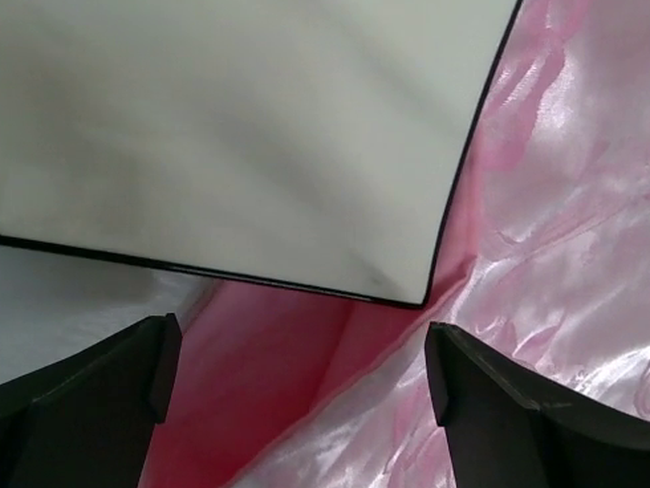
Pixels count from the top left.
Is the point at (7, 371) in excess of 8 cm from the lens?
Yes
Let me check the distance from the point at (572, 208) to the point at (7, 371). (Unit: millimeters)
It's about 232 mm.
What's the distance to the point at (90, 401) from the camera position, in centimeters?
Close to 10.0 cm.
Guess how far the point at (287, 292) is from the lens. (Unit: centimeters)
It's 17.3 cm away.
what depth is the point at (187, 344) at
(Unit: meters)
I'd estimate 0.162 m.
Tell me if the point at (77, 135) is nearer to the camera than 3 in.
No
